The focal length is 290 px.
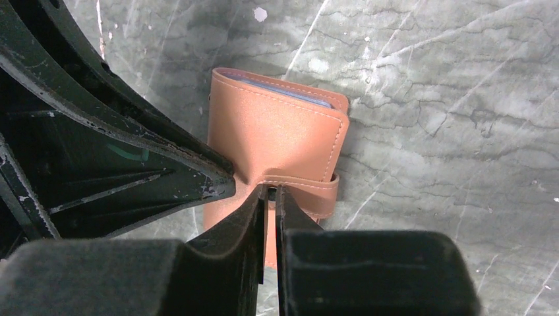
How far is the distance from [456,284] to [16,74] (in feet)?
0.388

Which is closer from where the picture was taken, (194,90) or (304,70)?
(304,70)

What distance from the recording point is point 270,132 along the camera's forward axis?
0.474 feet

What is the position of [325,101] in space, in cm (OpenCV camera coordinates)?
(2.0, -2.7, 14.2)

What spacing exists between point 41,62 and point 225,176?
84mm

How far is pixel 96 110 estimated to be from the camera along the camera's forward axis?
0.349 feet

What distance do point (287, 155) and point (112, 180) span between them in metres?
0.081

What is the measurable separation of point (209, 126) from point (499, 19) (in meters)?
0.142

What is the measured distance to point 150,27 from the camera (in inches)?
6.85

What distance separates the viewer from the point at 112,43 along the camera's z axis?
0.190 metres

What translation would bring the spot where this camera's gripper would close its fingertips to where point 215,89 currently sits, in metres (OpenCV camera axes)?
(-0.031, -0.054, 0.002)

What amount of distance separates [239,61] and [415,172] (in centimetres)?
11.0

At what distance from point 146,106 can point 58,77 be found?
42 mm

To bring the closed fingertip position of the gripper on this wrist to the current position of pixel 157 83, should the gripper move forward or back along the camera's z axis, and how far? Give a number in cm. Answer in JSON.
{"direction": "forward", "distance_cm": 3.7}

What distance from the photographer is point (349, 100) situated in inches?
5.61

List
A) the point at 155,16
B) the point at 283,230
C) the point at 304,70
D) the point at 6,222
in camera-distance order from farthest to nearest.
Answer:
the point at 155,16 > the point at 304,70 > the point at 6,222 > the point at 283,230

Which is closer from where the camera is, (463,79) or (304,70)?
(463,79)

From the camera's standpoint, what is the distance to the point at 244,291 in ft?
0.212

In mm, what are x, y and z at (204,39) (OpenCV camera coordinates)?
(-46, -67, 162)

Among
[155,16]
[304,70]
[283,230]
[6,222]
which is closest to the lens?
[283,230]

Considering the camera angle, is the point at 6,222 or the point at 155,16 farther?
the point at 155,16

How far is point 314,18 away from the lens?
136mm

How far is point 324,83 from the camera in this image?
145 mm

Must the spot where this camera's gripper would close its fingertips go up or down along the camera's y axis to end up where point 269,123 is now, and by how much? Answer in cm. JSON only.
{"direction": "up", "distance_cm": 3.5}

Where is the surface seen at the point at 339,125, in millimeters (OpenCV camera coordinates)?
(25, -14, 130)

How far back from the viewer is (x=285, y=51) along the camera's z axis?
0.146m

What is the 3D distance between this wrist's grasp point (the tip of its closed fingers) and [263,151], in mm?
22
